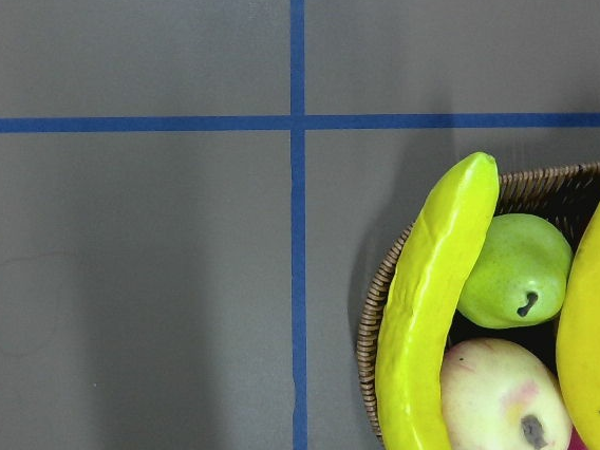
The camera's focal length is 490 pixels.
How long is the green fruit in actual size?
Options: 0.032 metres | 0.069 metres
0.069 metres

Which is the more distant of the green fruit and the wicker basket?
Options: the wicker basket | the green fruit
the wicker basket

